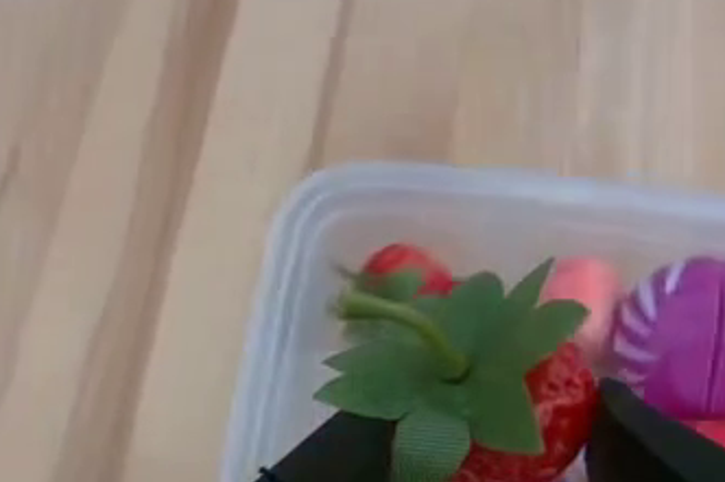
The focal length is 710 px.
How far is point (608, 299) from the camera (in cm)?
21.9
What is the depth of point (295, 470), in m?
0.08
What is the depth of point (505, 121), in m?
0.27
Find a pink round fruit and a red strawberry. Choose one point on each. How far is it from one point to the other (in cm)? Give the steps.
Pink round fruit: at (710, 332), depth: about 19.8 cm
Red strawberry: at (501, 478), depth: about 9.8 cm
Offset in the image plane: about 7.2 cm
Depth offset = 19.8 - 9.8 = 10.0 cm
Straight-line distance = sqrt(offset in the image plane^2 + depth offset^2) = sqrt(7.2^2 + 10.0^2) = 12.3 cm
